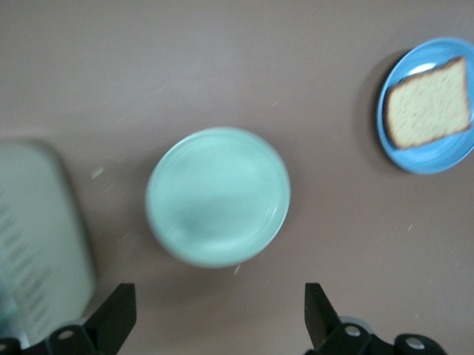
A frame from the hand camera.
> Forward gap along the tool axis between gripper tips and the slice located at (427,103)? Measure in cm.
28
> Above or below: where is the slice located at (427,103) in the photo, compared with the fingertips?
above
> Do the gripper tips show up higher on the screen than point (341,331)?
yes
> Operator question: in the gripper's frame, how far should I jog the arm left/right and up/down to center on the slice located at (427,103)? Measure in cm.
29 to the right, then 15 up
